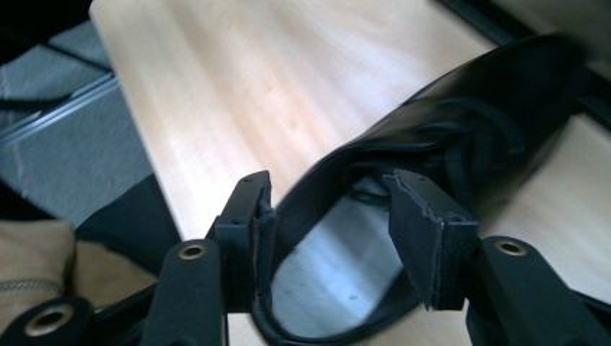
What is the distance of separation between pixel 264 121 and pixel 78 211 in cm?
103.1

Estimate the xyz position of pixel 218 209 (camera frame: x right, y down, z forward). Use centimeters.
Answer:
(-7.1, 3.0, 25.5)

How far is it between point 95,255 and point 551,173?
376 mm

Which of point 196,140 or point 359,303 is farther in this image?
point 196,140

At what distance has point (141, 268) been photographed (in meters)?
0.31

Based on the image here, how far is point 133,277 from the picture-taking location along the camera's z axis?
0.29 meters

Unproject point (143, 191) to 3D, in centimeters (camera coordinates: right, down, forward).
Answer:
(-19.1, 2.2, 36.8)

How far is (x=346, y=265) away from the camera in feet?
0.72

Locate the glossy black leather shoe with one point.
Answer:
(461, 136)

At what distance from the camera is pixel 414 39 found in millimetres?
289

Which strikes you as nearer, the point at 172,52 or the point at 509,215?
the point at 509,215

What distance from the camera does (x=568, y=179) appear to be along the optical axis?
0.22 meters

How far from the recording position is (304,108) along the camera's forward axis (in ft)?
0.92

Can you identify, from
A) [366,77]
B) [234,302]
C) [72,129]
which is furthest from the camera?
[72,129]

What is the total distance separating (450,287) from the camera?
7.3 centimetres

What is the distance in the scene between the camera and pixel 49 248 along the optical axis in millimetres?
239

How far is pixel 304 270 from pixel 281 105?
0.14 metres

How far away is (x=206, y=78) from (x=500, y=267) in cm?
30.8
